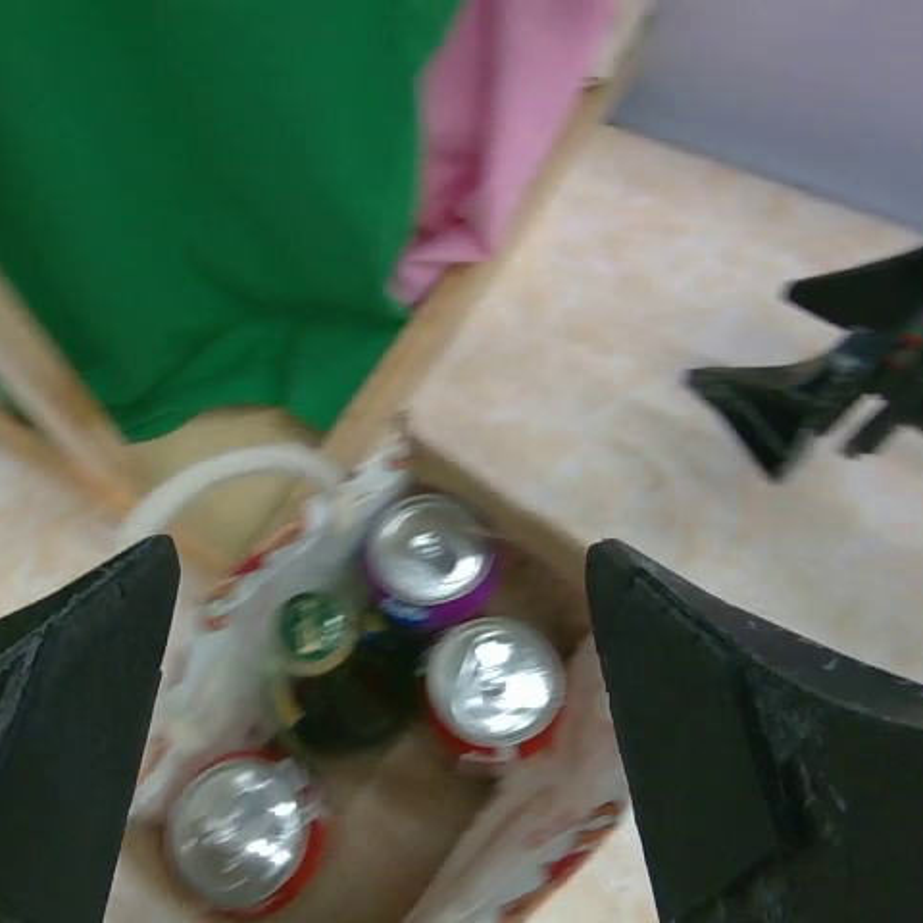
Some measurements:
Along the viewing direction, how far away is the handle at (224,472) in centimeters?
about 22.7 cm
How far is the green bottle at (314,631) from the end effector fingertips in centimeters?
about 12.0 cm
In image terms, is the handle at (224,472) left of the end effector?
yes
